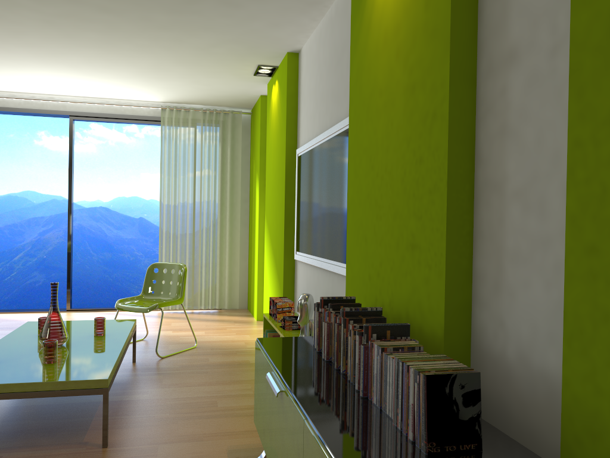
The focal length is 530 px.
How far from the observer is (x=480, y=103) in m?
1.78

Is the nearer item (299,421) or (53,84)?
(299,421)

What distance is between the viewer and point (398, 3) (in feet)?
7.25

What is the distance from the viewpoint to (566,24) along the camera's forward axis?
1382 mm

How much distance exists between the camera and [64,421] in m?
2.99

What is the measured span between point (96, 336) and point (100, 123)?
9.93m

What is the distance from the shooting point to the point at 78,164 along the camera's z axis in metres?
12.2

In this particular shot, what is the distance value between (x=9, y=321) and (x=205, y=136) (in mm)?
3126

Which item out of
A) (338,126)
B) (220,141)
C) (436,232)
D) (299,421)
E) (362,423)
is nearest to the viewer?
(362,423)

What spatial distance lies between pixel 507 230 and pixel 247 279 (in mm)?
5640

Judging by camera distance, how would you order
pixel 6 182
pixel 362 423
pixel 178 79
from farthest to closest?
1. pixel 6 182
2. pixel 178 79
3. pixel 362 423

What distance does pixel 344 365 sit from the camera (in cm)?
198

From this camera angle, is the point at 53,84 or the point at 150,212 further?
the point at 150,212

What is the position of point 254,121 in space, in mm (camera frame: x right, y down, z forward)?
(-646, -1356, 6701)

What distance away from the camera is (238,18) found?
387cm

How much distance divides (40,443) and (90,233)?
10385 millimetres

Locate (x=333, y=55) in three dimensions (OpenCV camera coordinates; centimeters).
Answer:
(19, -116, 355)

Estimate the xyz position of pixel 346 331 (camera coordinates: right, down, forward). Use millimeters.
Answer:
(155, 383, 1980)

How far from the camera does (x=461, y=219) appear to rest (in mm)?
1795

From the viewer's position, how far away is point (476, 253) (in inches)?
70.3

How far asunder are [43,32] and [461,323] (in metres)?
4.05

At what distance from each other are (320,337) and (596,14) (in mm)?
1601

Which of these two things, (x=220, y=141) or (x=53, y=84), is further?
(x=220, y=141)
